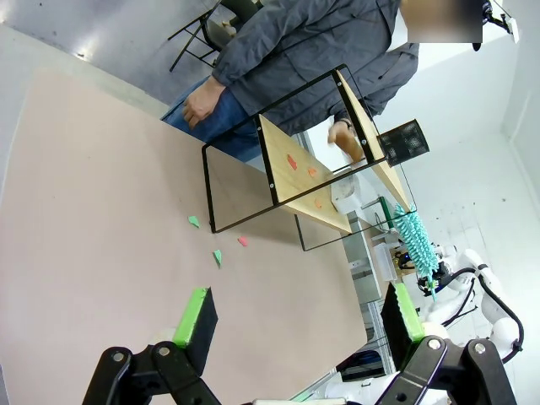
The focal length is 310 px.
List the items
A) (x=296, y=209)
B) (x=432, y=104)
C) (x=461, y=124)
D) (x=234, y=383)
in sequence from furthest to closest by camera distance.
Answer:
1. (x=461, y=124)
2. (x=432, y=104)
3. (x=296, y=209)
4. (x=234, y=383)

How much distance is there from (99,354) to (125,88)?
80.43 inches

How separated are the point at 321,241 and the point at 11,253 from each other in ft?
3.085

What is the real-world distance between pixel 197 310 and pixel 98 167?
0.397 meters

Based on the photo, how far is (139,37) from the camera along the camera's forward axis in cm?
221.4

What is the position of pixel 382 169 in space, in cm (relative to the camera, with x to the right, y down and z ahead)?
(19.4, -6.5, 49.9)

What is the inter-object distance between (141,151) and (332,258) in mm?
814

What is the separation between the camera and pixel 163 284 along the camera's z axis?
45.1cm

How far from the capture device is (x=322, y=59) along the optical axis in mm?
703

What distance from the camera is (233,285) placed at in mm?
596

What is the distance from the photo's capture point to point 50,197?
33.6 centimetres

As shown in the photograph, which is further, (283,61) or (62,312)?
(283,61)

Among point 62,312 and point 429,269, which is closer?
point 62,312

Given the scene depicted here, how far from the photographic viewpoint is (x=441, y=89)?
89.65 inches

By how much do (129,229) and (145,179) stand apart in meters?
0.106

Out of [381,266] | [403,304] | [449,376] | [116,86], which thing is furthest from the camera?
[381,266]

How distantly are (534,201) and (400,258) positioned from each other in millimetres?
1997

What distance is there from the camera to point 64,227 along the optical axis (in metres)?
0.341

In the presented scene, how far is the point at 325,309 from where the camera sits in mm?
900

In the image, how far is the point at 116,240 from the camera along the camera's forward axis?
40.9cm

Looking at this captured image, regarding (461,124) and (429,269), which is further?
(461,124)

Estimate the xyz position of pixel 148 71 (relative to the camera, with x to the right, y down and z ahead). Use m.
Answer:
(-0.992, -1.105, 2.189)

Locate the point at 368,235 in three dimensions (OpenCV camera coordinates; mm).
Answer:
(697, 204, 2085)
